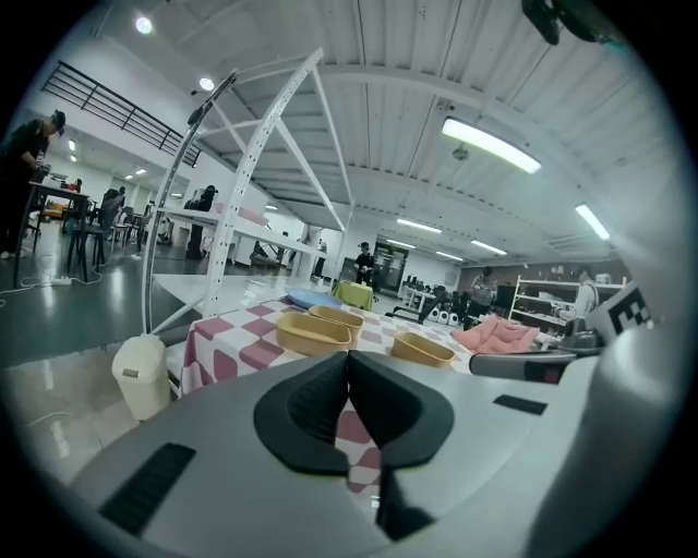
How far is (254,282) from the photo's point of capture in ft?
3.940

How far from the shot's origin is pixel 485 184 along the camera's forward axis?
6.920ft

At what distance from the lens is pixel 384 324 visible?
0.678 meters

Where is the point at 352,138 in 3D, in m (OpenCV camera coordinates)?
(0.092, -2.098, 2.116)

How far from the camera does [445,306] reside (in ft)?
15.742

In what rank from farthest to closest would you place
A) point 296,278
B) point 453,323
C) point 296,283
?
point 453,323, point 296,278, point 296,283

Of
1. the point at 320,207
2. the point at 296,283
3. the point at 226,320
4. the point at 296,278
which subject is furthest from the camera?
the point at 296,278

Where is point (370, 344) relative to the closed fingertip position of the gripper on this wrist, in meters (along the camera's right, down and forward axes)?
(0.058, 0.146, 0.332)

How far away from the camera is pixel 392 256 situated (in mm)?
4945

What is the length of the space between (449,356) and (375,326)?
297 mm

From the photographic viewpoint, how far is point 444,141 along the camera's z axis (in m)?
1.636

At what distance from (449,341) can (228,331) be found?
2.530 feet

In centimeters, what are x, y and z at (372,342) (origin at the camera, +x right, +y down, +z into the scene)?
(7.6, 20.2, 46.3)

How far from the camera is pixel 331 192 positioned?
6.601ft

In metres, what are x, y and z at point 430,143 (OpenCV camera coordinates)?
(1.153, -1.822, 1.773)

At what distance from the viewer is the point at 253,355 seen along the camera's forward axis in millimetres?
261

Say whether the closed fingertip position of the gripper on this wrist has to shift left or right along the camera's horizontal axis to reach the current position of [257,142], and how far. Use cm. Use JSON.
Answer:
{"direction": "left", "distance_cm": 30.9}

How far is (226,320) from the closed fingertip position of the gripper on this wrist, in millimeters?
380

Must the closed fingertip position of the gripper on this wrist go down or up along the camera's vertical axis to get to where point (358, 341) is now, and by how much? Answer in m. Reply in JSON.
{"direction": "down", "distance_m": 0.138}

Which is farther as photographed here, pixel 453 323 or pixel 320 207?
pixel 453 323

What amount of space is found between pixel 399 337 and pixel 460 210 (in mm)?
4087

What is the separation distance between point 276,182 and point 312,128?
48.0 centimetres

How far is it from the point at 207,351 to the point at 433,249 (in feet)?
17.711

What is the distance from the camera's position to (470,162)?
1822 millimetres

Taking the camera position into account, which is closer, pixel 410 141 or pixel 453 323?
pixel 410 141

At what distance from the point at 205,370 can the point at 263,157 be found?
3.323ft

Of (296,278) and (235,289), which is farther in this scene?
(296,278)
